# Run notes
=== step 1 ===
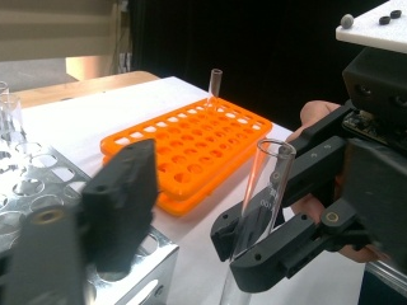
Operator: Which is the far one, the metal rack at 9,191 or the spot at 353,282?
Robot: The spot at 353,282.
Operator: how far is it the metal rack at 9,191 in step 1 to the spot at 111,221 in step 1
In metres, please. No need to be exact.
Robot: 0.17 m.
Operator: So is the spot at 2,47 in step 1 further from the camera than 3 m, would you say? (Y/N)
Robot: N.
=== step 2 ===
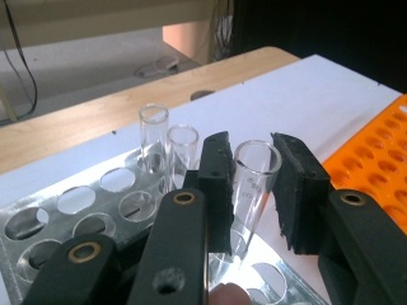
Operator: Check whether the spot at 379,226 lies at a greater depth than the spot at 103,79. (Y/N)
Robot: N.
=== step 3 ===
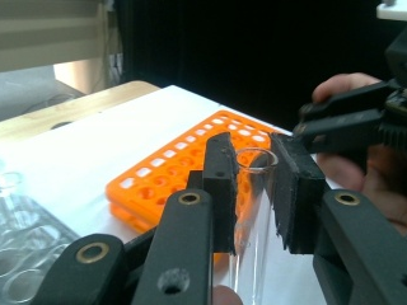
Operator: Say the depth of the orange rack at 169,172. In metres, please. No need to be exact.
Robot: 0.30 m.
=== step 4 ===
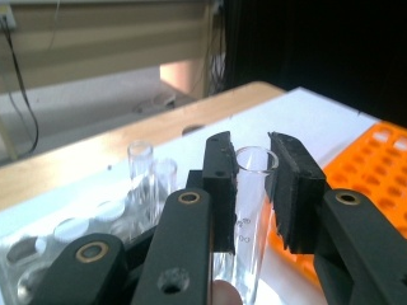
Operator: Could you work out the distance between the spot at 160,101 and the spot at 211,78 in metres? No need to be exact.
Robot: 0.39 m.
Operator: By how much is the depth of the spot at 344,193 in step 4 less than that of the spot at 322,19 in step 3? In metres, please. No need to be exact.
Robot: 0.86 m.
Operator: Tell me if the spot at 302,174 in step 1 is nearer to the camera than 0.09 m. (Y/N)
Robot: N.
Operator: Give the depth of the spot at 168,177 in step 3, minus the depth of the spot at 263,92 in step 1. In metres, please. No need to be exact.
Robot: -0.91 m.
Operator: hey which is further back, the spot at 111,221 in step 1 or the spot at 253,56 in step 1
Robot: The spot at 253,56 in step 1.
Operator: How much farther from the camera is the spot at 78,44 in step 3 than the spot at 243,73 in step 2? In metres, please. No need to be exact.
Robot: 1.14 m.
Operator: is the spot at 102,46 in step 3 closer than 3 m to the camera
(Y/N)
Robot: Y.
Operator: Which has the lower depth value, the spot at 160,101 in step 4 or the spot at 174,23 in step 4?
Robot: The spot at 174,23 in step 4.
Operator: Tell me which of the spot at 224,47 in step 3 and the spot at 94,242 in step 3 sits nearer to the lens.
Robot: The spot at 94,242 in step 3.
